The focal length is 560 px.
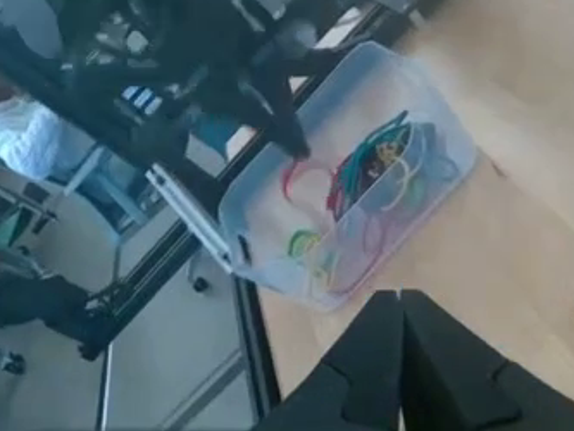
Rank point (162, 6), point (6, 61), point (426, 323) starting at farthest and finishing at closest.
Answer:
point (6, 61)
point (162, 6)
point (426, 323)

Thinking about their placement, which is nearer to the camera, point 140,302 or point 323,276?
point 323,276

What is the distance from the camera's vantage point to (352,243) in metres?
0.440

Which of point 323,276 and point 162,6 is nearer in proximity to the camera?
point 162,6

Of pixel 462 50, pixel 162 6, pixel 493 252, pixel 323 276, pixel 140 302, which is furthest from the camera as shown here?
pixel 140 302

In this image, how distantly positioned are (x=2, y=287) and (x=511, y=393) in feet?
2.393

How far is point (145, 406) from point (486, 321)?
223.2cm

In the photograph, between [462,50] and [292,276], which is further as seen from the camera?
[462,50]

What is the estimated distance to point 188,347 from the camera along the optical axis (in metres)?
2.342

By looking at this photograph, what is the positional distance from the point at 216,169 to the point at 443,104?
0.302m

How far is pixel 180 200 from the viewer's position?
630mm

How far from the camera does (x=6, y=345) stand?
412.2 centimetres

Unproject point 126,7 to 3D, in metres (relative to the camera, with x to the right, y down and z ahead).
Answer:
(-0.105, -0.137, 0.385)

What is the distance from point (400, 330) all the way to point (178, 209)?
1.854 feet

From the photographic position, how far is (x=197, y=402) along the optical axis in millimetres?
2031

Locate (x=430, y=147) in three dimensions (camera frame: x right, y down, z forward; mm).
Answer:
(110, -52, 423)

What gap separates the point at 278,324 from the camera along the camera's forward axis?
48.5cm

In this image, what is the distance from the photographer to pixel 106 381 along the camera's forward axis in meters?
2.794

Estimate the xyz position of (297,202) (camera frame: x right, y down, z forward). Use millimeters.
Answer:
(12, -13, 580)

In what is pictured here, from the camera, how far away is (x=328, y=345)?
41.8 centimetres

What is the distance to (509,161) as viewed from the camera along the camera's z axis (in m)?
0.381

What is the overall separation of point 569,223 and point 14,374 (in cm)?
441.7

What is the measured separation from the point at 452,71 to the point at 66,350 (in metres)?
3.523
